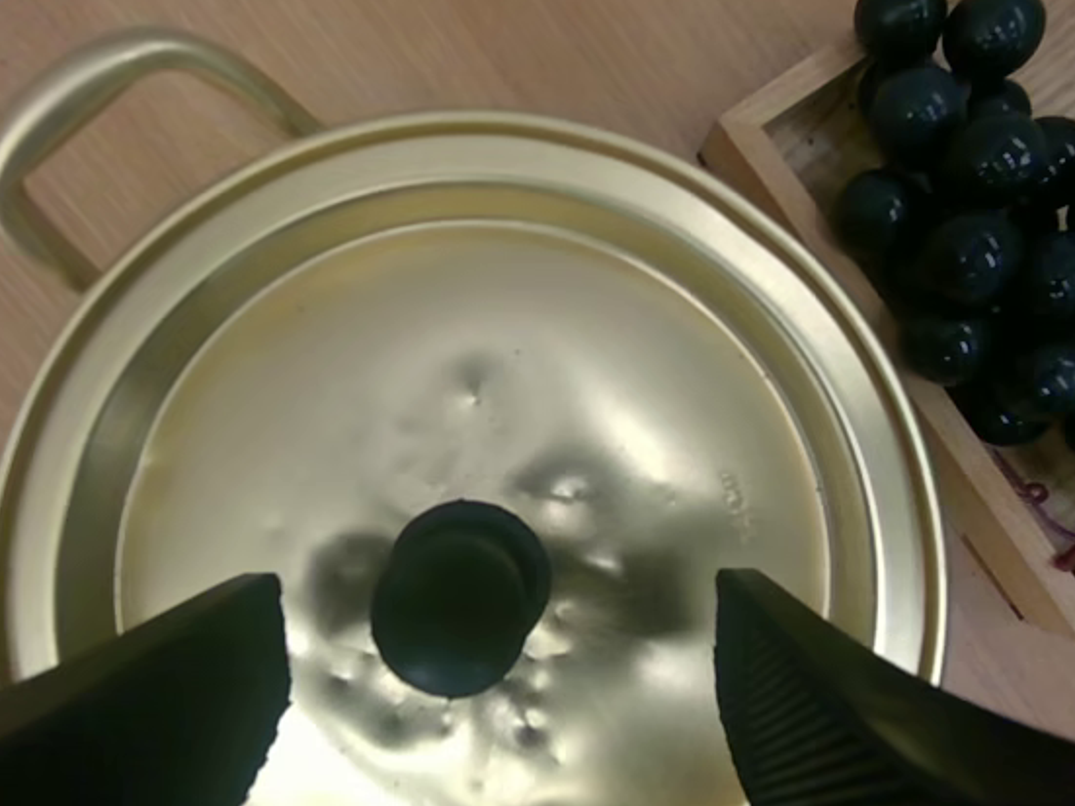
| the black knob width (real) (cm) | 2.4 |
| distant one of the black knob, the lid | lid |
